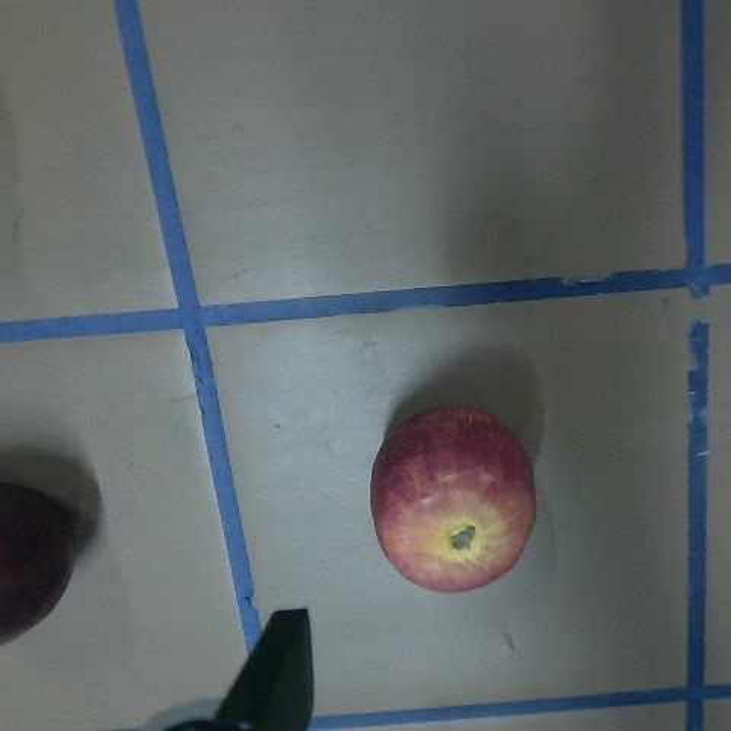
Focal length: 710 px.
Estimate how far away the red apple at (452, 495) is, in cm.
30.7
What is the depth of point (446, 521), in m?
0.29
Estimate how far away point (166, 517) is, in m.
0.36
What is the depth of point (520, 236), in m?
0.33
